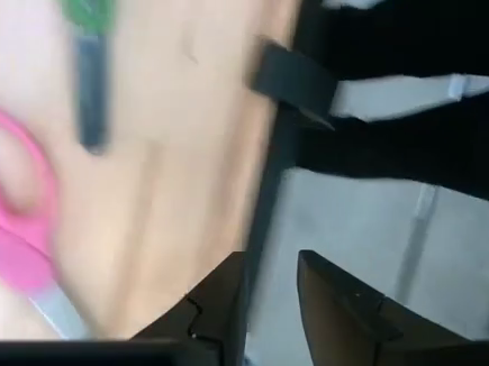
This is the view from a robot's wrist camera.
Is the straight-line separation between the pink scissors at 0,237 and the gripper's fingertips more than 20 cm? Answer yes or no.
No.
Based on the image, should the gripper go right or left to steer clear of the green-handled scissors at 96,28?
right
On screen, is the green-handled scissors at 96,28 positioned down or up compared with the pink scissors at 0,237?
up
